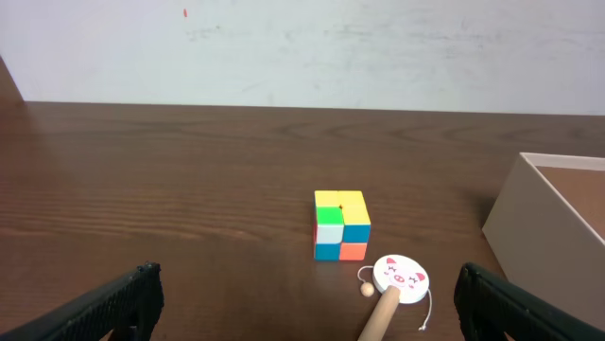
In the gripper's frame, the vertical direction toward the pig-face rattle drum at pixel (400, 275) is down.
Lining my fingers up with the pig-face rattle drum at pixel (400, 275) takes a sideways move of 8.7 centimeters right.
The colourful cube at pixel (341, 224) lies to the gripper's right.
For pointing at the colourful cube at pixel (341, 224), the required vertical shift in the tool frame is down.
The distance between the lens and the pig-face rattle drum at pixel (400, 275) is 28.1 centimeters.
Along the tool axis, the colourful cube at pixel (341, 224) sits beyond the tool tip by 15.9 centimeters.
